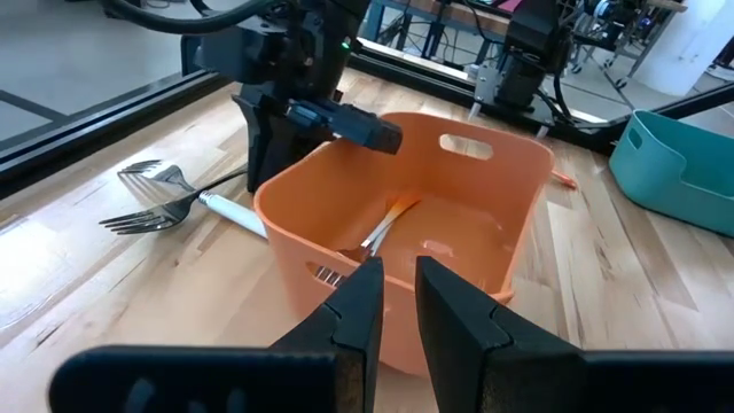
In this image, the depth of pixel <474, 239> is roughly 32.8 cm.
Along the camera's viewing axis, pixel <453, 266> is 30.0 cm out.
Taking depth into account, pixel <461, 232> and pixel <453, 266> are 4.3 cm apart.
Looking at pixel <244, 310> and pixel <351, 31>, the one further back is pixel <351, 31>.
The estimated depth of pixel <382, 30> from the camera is 165.7 cm.
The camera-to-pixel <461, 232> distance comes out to 33.2 cm.
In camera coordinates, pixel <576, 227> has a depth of 39.0 cm.
